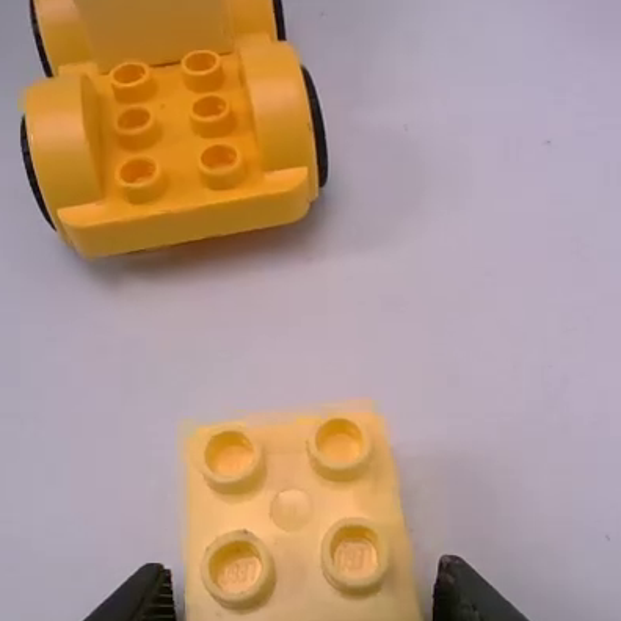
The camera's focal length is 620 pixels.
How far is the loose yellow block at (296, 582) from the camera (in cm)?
8.4
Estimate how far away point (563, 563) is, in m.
0.10
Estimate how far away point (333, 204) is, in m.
0.14
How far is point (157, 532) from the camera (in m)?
0.11
